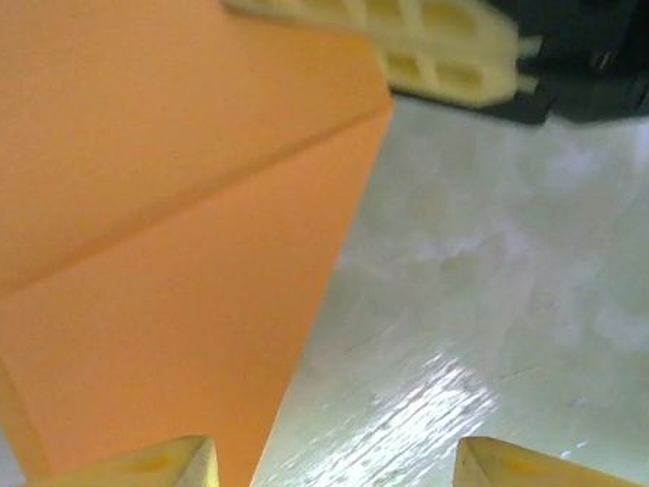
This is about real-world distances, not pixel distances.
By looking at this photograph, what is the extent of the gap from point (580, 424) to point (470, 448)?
110mm

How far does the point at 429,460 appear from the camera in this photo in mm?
161

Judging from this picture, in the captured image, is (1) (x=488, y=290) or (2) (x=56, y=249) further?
(1) (x=488, y=290)

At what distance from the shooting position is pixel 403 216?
16.4cm

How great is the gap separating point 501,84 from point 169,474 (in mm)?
84

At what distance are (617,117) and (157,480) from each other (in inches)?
3.82

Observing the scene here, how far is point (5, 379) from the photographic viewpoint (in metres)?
0.133

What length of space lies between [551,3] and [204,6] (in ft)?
0.237

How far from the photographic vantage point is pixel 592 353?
17.9 cm

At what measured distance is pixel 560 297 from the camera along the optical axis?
17.7cm

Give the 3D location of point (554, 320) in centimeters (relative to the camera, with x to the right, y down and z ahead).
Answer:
(7.2, 2.4, 17.6)

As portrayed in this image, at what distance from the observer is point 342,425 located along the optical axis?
6.09 inches

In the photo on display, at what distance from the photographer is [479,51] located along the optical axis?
0.094 meters

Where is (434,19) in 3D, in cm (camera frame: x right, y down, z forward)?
(1.8, -3.6, 9.1)

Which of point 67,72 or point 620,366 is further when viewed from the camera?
point 620,366

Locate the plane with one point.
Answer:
(157, 196)

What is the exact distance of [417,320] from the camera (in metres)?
0.163

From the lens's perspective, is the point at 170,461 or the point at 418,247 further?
the point at 418,247
